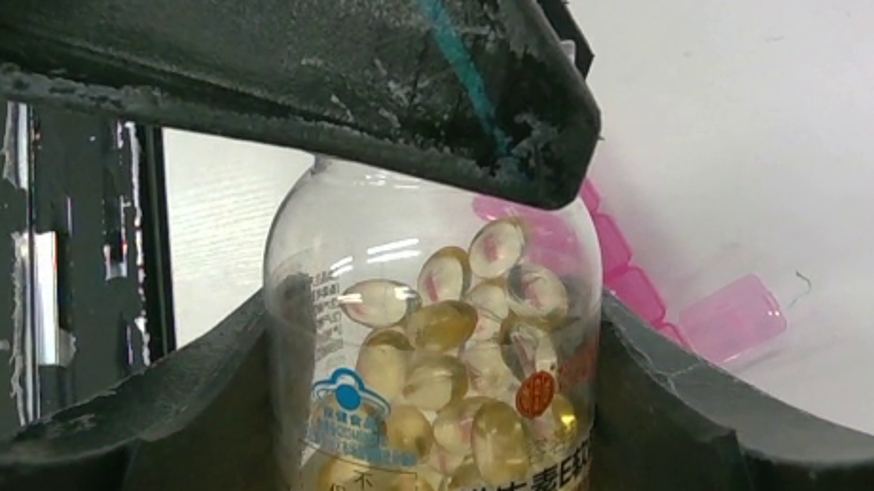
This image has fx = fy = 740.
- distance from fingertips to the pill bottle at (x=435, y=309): 5.9 cm
